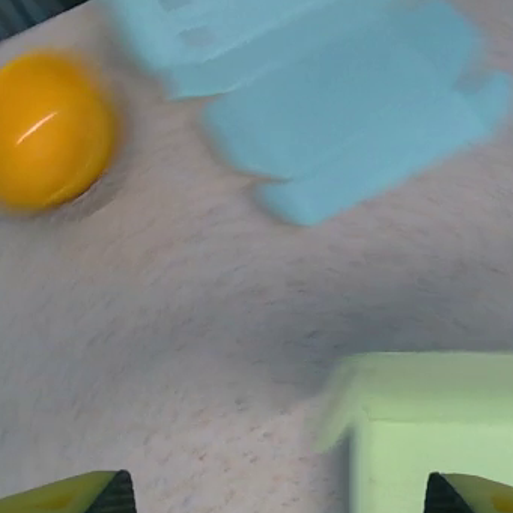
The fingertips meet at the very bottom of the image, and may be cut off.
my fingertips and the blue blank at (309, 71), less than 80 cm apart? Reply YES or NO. YES.
